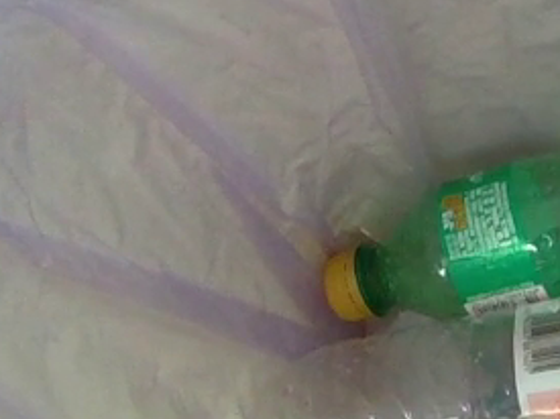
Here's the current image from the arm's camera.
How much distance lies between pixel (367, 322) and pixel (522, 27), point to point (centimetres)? 15.9
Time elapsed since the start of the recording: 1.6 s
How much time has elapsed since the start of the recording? 1.6 seconds
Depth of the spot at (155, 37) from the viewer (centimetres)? 22.7
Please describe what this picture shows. The picture shows a green plastic bottle with a yellow cap beside a clear plastic bottle, both lying on a wrinkled, pale purple and grey plastic-like surface.
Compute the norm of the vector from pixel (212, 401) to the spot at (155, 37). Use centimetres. 13.7
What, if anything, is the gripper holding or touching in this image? No gripper is visible in the image, so nothing can be seen being held or touched.
